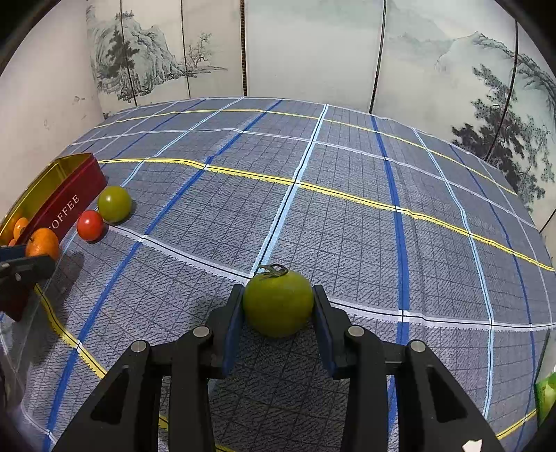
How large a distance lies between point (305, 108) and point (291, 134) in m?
0.16

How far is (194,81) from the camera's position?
0.85 metres

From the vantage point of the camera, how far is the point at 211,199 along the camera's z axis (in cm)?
18.9

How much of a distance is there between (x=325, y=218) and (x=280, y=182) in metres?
0.06

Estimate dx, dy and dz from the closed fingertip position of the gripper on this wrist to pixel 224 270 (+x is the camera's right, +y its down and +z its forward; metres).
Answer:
(-0.036, -0.013, 0.012)

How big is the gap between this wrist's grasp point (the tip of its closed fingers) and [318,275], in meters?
0.03

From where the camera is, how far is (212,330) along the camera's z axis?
0.08 meters

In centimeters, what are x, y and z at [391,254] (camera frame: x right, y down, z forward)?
(9.0, 1.5, 14.9)

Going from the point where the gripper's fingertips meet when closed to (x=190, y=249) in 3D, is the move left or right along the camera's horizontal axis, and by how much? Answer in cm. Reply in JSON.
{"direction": "left", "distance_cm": 6.5}

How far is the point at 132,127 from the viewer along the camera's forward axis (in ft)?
1.23

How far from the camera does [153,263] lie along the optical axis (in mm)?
142

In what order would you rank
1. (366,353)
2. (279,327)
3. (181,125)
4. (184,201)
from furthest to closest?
(181,125) > (184,201) > (279,327) > (366,353)

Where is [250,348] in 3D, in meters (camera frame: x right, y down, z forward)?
(-0.014, 0.063, 0.108)

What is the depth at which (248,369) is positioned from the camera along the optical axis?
100 mm

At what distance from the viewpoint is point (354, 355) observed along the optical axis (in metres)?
0.07

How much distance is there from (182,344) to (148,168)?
246 millimetres

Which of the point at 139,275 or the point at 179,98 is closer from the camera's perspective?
the point at 139,275

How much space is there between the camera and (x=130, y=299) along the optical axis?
0.400ft

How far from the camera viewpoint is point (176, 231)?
0.16 meters

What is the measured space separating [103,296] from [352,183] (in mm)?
251

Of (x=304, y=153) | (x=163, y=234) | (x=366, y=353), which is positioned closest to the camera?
(x=366, y=353)

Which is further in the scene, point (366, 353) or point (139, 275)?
point (139, 275)

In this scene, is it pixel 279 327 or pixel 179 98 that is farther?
pixel 179 98

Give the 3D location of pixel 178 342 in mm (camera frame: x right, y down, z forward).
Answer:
(-36, 40, 67)

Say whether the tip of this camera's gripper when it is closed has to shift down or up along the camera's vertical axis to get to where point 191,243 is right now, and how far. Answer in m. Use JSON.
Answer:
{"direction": "up", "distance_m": 0.030}

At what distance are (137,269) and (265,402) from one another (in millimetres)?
128

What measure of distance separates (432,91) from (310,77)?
44.7cm
